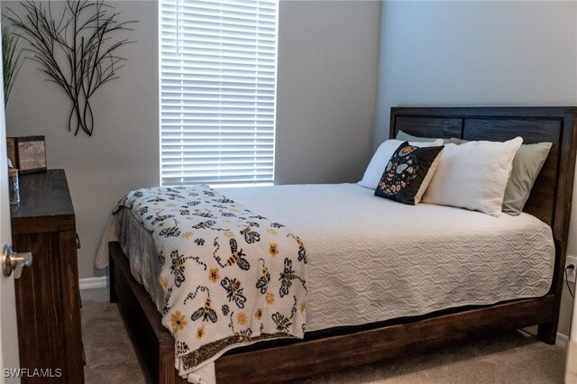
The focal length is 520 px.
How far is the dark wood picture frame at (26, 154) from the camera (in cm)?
282.6
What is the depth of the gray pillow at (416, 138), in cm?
359.6
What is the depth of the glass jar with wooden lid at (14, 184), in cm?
205.5
